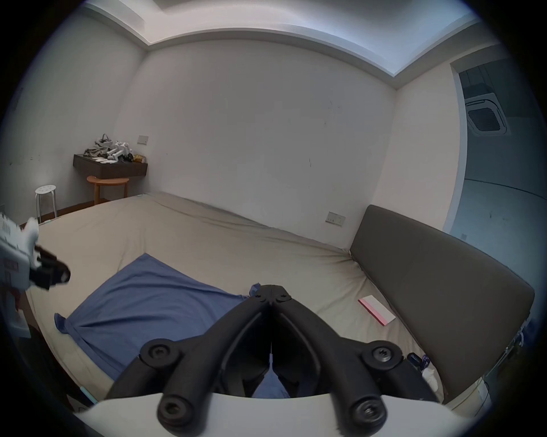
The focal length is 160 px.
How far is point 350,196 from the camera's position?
1361 mm

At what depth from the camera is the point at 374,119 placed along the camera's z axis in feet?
3.812

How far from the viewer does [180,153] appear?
1.324 metres

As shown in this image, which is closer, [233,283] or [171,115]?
[233,283]

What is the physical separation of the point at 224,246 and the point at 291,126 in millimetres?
1106

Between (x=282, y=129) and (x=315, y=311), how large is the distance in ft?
4.368

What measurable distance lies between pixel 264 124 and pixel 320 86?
656 mm

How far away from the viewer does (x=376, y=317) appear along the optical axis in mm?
593

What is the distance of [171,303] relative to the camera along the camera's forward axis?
15.74 inches

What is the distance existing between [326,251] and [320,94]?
4.618ft

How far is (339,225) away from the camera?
1430mm

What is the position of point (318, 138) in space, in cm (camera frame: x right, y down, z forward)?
(38.3, -69.2, 125.3)

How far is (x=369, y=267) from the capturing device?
1.037 metres

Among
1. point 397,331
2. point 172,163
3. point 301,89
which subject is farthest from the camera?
point 172,163

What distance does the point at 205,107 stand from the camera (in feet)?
3.954

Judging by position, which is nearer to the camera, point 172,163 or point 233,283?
point 233,283

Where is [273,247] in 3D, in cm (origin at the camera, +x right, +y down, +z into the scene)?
(0.2, 19.4, 106.2)

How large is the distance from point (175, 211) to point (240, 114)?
0.990 m

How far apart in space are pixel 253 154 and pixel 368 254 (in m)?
1.254

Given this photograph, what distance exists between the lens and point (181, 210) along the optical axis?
3.667 ft

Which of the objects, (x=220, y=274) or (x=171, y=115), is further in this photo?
(x=171, y=115)

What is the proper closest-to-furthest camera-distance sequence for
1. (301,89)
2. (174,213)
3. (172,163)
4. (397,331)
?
(397,331), (174,213), (301,89), (172,163)

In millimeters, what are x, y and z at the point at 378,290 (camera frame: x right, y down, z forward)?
(685, 470, 843)
